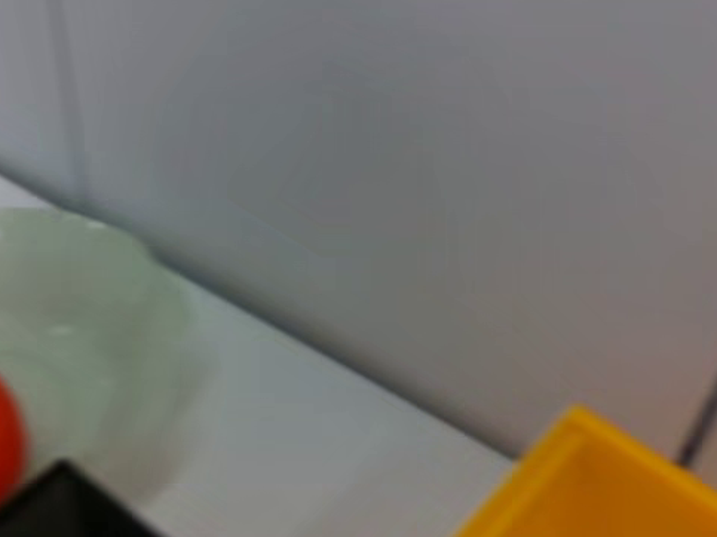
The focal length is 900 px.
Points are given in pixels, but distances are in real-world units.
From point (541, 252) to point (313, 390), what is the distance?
0.157m

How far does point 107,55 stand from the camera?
509mm

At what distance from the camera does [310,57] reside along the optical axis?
424mm

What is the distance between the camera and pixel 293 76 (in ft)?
1.432

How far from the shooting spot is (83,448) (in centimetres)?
45.6

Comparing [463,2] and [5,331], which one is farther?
[5,331]

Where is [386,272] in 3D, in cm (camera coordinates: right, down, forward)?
(1.5, 0.2, 47.6)

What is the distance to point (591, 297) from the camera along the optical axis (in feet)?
1.343

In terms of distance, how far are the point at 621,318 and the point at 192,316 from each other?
0.251 metres

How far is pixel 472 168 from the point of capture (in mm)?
406

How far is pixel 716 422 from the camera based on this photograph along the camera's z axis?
0.407 m

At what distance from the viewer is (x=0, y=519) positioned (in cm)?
30.6

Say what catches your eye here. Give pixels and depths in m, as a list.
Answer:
- plate [83,301]: 0.512 m

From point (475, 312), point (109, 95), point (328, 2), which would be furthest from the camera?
point (109, 95)

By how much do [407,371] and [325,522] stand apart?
4.32 inches

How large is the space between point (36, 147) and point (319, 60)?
10.76 inches

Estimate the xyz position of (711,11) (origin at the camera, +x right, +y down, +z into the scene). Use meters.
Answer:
(0.120, -0.088, 0.314)

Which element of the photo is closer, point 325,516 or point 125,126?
point 325,516
